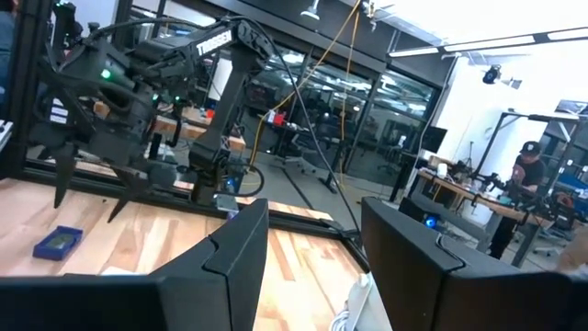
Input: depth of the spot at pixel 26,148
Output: Approximately 1.8 ft
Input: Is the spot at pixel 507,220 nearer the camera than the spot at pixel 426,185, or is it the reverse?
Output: The spot at pixel 507,220
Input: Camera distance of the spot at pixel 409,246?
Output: Approximately 0.2 ft
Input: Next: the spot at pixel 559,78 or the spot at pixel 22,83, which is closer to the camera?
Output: The spot at pixel 22,83
